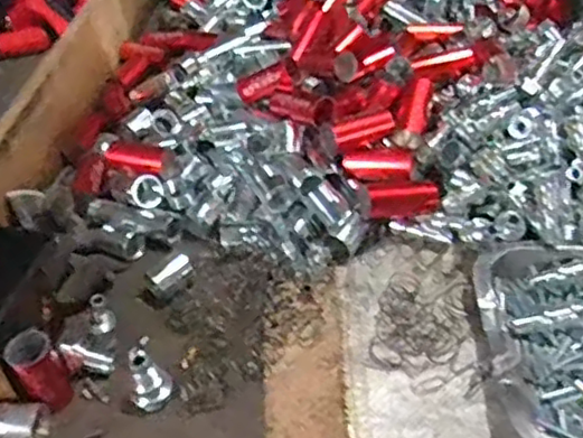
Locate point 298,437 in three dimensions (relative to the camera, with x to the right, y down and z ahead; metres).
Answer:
(0.004, 0.148, 0.491)

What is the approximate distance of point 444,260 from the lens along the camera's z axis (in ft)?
1.930

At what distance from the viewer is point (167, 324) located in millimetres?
560

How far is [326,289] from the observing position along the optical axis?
57.8 centimetres

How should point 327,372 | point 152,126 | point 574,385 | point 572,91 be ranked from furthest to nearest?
1. point 152,126
2. point 572,91
3. point 327,372
4. point 574,385

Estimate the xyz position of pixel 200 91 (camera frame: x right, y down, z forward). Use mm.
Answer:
(-104, -146, 784)

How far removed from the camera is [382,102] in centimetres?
67.1

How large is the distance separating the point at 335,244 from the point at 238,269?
88 millimetres

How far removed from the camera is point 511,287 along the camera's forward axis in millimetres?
552

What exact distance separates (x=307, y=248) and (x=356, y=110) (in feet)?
0.567

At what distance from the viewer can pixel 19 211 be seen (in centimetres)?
62.8

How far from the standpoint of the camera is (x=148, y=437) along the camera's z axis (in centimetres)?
48.8

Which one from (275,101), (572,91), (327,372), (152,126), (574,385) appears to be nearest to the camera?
(574,385)

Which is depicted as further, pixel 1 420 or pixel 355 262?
pixel 355 262

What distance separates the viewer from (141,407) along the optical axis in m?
0.508

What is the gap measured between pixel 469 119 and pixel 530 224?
108 millimetres

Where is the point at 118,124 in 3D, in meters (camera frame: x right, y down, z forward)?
(-0.190, -0.103, 0.751)

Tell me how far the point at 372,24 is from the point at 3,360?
559mm

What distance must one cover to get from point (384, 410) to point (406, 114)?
290 mm

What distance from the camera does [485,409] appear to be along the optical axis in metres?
0.485

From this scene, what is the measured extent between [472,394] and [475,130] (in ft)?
0.754

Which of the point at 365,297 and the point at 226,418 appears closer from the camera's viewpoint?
the point at 226,418

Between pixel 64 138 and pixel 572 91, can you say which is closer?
pixel 572 91
